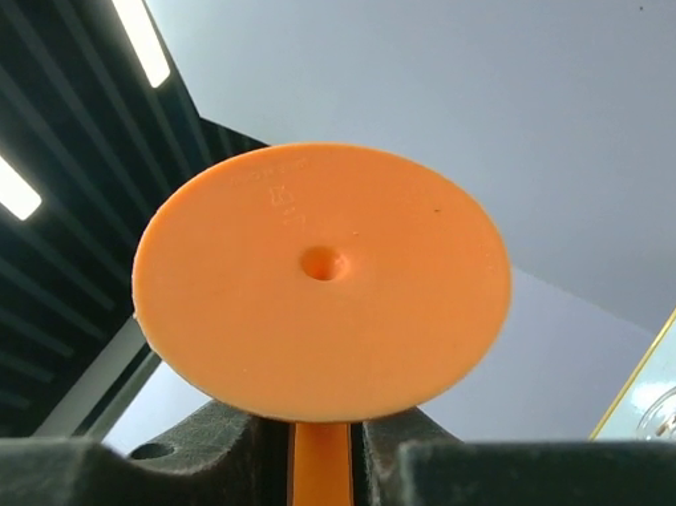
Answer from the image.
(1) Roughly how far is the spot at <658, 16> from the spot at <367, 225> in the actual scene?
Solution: A string stretched from the spot at <658, 16> to the spot at <367, 225> would measure 503 mm.
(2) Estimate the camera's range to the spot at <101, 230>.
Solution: In this image, the depth of the spot at <101, 230> is roughly 2404 mm.
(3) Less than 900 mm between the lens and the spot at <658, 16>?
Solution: Yep
